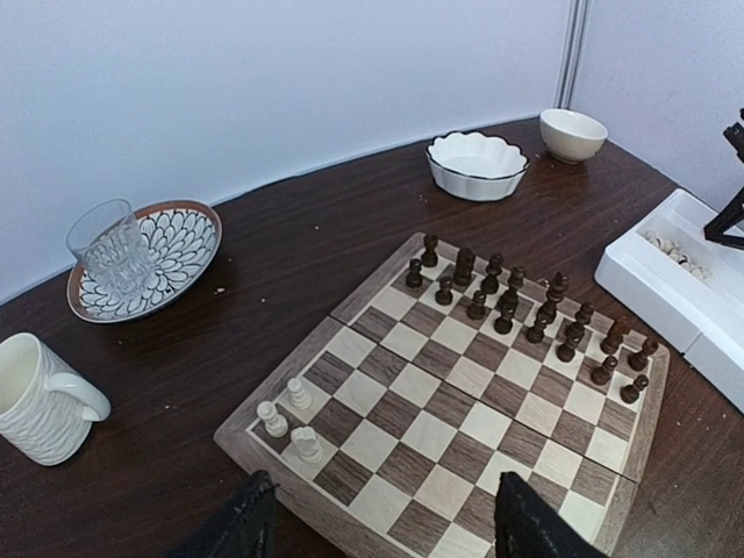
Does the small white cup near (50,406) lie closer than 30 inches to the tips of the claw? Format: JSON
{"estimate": true}
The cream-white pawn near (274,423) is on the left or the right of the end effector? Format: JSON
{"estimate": "left"}
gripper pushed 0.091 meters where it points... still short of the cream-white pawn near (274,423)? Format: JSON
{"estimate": true}
